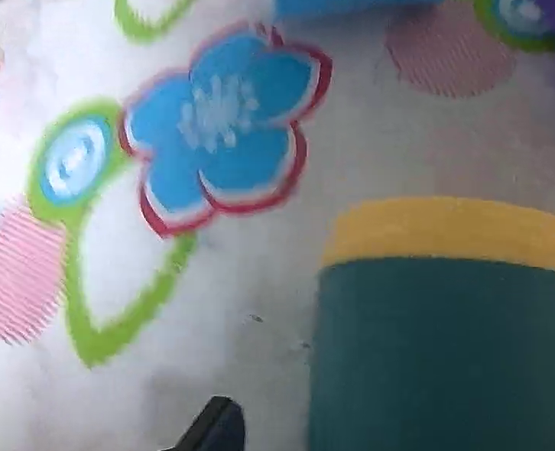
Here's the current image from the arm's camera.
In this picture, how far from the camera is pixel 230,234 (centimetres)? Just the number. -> 16.3
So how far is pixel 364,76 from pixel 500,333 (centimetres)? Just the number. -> 12.3
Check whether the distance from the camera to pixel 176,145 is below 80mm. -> No.
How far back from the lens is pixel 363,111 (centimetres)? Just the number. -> 16.8
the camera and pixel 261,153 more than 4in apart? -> Yes.
